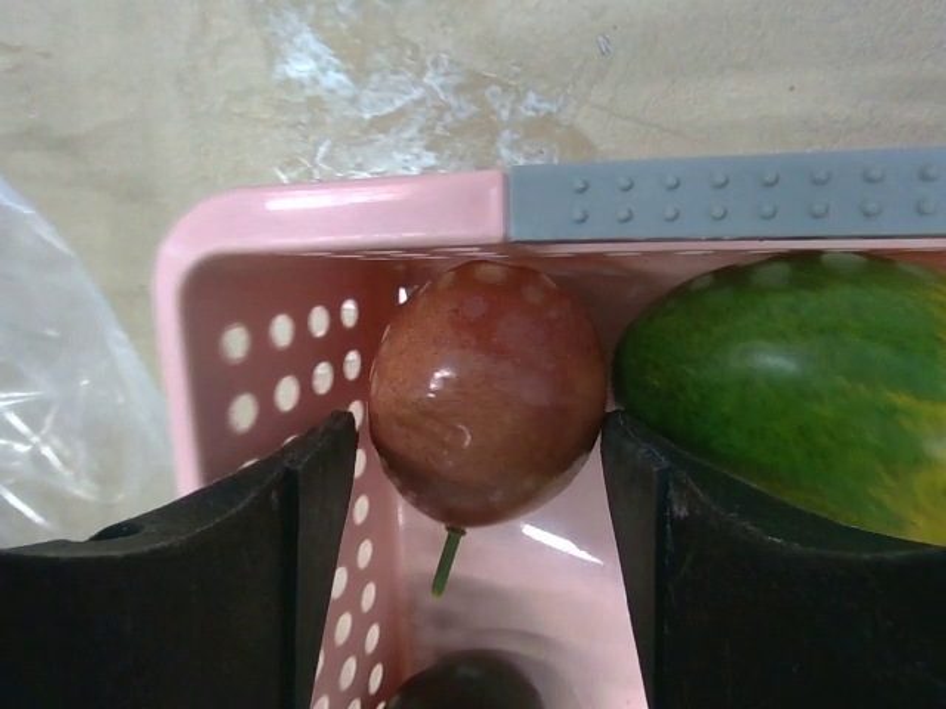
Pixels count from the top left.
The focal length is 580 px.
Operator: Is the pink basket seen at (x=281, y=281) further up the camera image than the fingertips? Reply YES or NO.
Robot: YES.
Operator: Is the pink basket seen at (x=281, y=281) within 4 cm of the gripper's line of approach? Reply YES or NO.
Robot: NO.
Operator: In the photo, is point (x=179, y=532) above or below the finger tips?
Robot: Below.
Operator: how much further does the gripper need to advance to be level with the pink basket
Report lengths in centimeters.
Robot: Roughly 1.2 cm.
